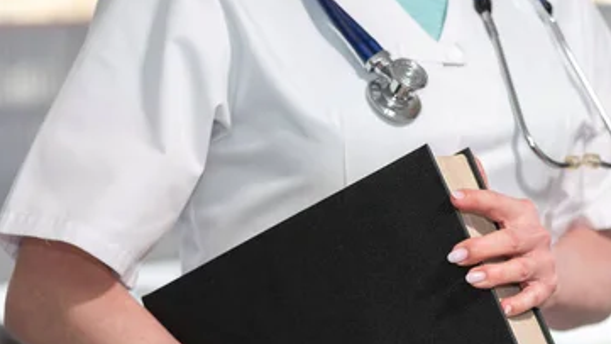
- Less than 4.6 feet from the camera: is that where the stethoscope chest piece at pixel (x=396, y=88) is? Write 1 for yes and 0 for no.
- 0
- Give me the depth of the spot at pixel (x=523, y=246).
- 6.3 feet
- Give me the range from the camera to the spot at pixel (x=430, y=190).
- 6.2 feet
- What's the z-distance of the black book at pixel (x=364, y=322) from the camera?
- 6.3 feet
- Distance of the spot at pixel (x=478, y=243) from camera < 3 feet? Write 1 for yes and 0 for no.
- 0
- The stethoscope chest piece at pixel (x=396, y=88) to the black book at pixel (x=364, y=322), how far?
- 0.6 feet
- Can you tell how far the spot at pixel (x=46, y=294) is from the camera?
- 6.3 feet
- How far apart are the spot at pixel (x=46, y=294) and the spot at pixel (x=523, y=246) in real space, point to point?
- 1.2 feet
